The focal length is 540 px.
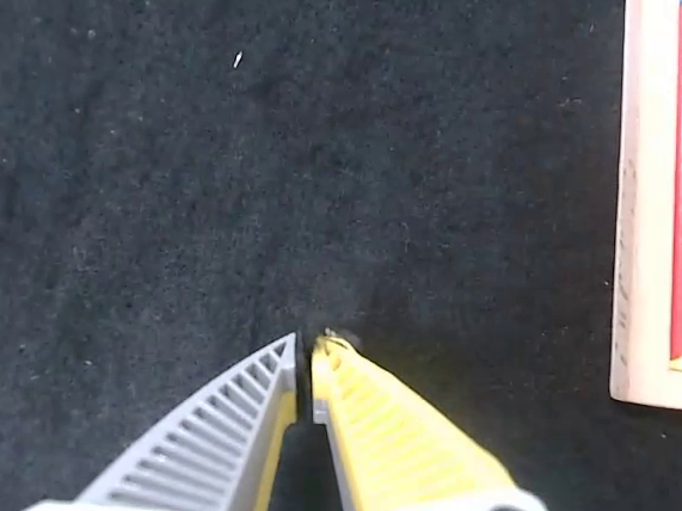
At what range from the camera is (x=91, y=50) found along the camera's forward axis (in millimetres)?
143

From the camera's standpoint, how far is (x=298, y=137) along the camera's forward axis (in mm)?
143

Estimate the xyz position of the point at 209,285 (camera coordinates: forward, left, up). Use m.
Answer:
(0.137, 0.033, -0.008)

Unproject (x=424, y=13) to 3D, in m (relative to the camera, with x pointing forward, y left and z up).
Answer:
(0.148, -0.023, 0.065)

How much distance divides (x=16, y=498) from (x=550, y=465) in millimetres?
130

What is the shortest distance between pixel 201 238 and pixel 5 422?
0.213 ft

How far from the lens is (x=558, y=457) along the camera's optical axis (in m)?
0.136

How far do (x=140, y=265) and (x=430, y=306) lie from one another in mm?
74

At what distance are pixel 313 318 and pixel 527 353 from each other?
2.16 inches

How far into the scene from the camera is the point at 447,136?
14.5 cm

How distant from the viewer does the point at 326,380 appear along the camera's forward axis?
0.368 feet

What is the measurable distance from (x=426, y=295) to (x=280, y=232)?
4.1 centimetres

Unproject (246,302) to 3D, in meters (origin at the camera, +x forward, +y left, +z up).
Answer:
(0.137, 0.024, -0.012)

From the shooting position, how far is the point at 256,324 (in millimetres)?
136

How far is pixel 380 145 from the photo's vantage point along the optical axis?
143 mm

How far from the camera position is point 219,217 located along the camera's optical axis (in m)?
0.139

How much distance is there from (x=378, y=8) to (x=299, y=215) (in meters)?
0.060

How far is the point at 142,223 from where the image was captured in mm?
138
